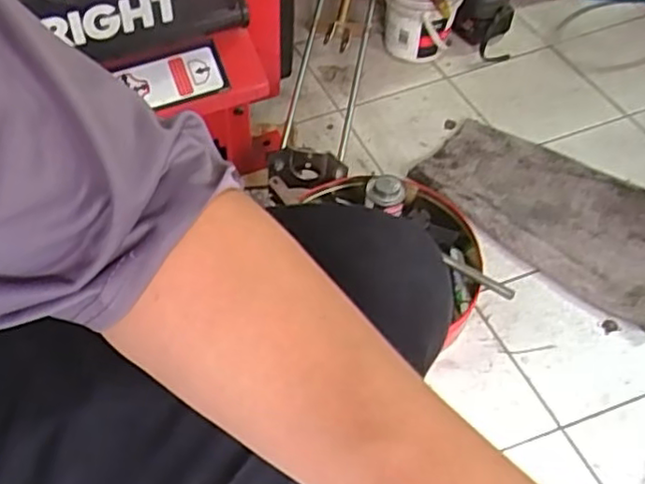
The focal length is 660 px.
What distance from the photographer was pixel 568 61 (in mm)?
1227

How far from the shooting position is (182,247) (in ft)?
0.829

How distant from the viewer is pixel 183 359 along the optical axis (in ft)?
0.820

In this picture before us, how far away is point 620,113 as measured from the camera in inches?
45.05

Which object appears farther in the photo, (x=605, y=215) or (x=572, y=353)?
(x=605, y=215)

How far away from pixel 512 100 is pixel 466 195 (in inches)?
10.13

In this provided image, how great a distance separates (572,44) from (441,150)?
1.289 feet

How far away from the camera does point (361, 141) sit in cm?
107.4

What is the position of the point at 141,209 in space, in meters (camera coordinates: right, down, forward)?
(-0.069, -0.012, 0.243)

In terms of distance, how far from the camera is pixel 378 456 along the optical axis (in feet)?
0.716

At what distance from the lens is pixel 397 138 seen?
106.9 cm

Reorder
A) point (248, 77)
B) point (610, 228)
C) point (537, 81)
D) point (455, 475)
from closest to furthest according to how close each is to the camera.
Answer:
point (455, 475)
point (248, 77)
point (610, 228)
point (537, 81)

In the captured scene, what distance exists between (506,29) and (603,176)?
1.169ft

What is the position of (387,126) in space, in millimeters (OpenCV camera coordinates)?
(97, -180, 1078)

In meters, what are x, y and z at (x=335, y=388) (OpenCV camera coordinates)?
(0.004, 0.051, 0.231)

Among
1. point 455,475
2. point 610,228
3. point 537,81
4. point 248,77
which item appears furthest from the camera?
point 537,81

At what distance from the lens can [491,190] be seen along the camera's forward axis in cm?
100.7

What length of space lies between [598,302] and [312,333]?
2.445ft

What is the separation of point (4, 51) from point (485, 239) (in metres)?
0.818

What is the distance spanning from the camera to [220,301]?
24.4 centimetres

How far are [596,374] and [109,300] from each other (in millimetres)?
733

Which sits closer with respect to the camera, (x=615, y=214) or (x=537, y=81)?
(x=615, y=214)

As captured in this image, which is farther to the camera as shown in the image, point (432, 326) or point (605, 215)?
point (605, 215)
